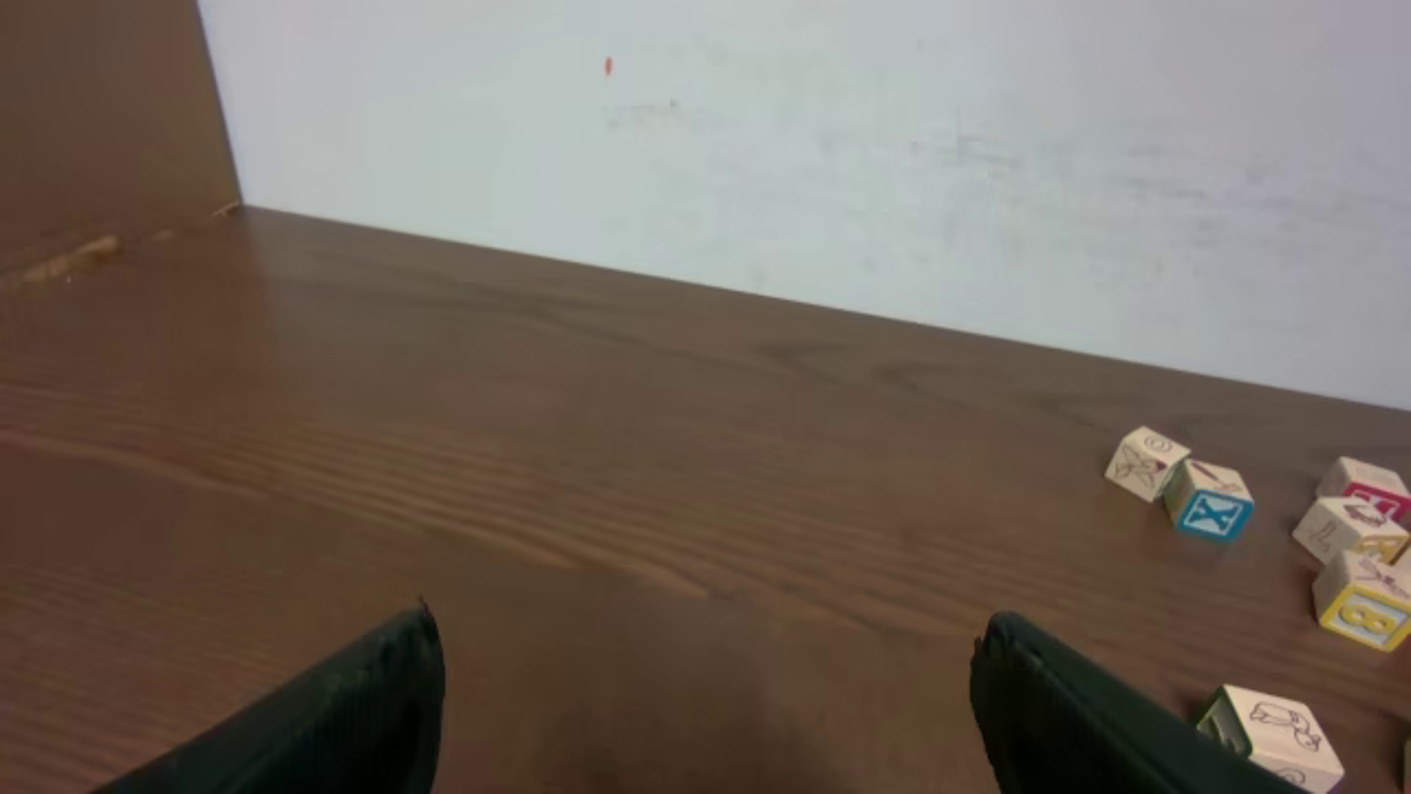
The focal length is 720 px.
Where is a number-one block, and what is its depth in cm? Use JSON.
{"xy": [1207, 495], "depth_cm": 39.0}
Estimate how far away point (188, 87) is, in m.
0.60
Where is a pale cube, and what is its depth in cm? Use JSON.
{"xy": [1262, 724], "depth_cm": 26.2}
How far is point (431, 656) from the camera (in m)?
0.09
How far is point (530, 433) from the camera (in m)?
0.42
